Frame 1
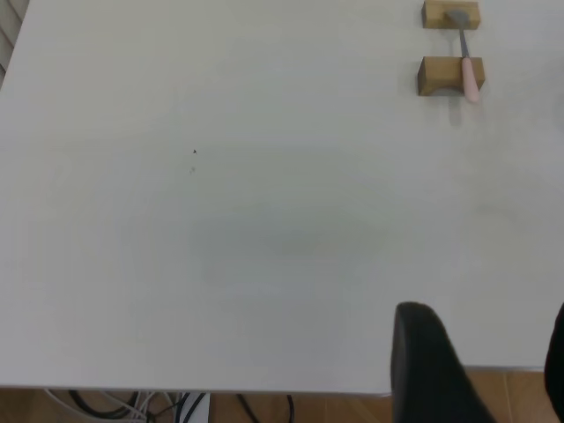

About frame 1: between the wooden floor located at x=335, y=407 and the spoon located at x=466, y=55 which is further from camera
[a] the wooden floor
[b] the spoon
a
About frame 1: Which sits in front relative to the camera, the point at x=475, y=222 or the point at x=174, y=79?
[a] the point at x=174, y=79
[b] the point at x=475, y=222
b
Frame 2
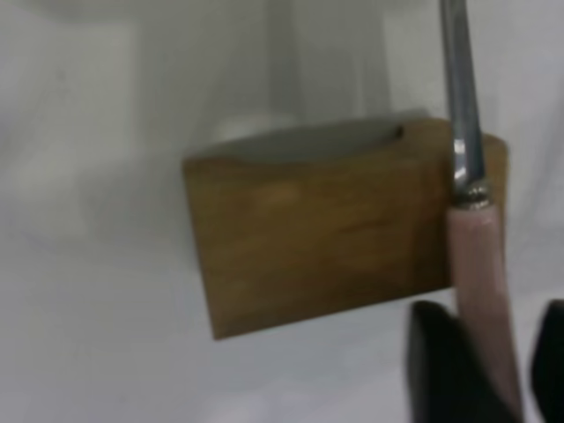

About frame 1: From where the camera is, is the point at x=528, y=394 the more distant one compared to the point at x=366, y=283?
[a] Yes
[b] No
a
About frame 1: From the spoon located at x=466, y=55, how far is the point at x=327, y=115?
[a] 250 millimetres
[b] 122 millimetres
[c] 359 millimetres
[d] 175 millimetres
d
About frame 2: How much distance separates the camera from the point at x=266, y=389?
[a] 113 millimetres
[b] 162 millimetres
b
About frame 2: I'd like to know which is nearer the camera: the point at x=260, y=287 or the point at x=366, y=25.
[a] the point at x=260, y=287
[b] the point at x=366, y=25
a
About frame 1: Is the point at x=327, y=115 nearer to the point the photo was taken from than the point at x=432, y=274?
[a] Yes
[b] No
b
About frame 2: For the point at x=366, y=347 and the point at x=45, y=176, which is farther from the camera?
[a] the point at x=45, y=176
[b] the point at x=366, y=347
b
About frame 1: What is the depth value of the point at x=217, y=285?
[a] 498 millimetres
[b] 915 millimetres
a
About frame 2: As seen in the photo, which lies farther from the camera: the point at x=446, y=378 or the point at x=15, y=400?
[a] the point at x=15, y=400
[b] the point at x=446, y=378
a
